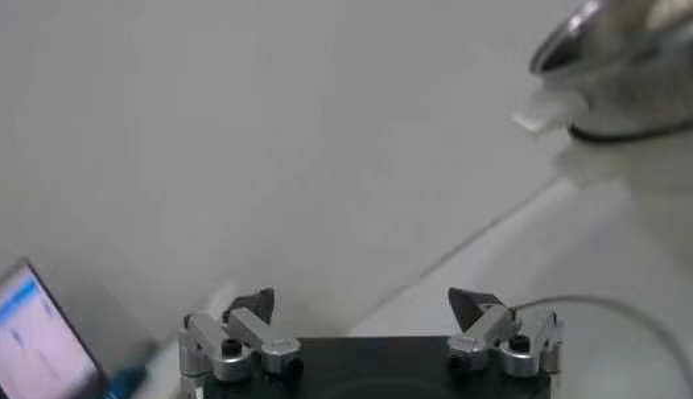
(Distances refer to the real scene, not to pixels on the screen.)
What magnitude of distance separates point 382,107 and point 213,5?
12.06 inches

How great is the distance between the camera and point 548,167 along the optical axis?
688 millimetres

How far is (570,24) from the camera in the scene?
0.447 m

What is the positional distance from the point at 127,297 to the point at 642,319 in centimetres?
79.6

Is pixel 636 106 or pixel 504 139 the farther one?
pixel 504 139

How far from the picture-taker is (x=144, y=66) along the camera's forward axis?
69.4 cm

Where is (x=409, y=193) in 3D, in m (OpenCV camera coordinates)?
(0.104, -0.010, 0.716)

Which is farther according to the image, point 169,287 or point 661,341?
point 169,287

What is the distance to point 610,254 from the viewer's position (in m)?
0.467

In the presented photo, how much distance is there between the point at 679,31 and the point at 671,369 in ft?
0.791

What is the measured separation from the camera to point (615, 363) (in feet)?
1.182

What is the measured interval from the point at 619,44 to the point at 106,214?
788mm

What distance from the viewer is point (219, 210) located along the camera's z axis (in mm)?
747

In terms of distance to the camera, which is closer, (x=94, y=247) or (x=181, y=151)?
(x=181, y=151)

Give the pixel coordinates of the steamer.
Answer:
(671,38)

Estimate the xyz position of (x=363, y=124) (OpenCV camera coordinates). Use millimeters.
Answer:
(27, -119, 693)

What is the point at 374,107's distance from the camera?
0.685 m

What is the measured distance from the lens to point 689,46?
25.3cm
